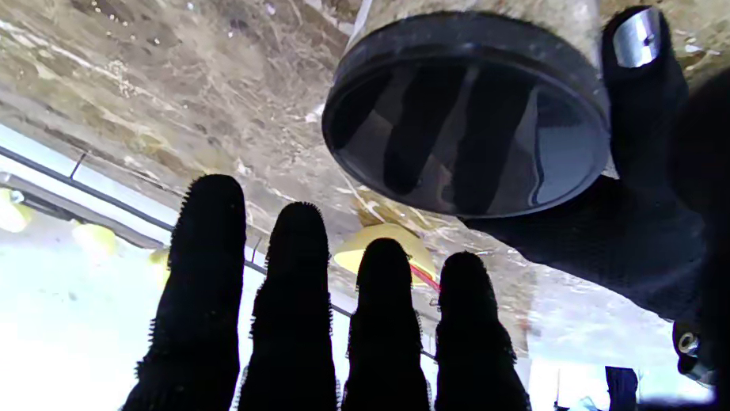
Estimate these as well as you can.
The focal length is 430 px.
the point at (x=334, y=197) z-depth ... 39.8 centimeters.
the point at (x=134, y=127) z-depth ... 36.8 centimeters.
the point at (x=93, y=112) z-depth ... 35.8 centimeters.
the point at (x=35, y=179) z-depth ... 44.0 centimeters.
